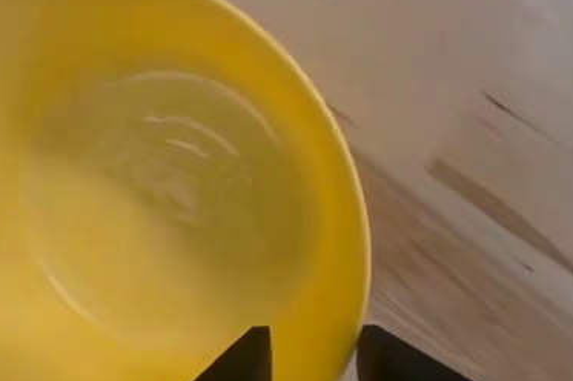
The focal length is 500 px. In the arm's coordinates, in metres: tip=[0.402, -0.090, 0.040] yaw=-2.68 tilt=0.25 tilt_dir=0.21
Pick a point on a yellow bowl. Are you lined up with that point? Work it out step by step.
Yellow bowl: at (112, 214)
Going straight down, the gripper lands at: (349, 276)
Offset right in the image ~ -0.069 m
Offset up in the image ~ 0.018 m
Image right, in the arm's axes = (cos(yaw), sin(yaw)) = (cos(-2.68), sin(-2.68)) = (-0.895, -0.445)
Image up, in the arm's axes = (-sin(yaw), cos(yaw)) = (0.445, -0.895)
Move = offset right * image right + offset up * image up = -0.069 * (-0.895, -0.445) + 0.018 * (0.445, -0.895) = (0.070, 0.015) m
Goal = tip + move = (0.402, -0.090) + (0.070, 0.015) = (0.472, -0.075) m
Length of the move = sqrt(0.070**2 + 0.015**2) = 0.072 m
Lined up (within 0.02 m)? 0.072 >= 0.02, so no
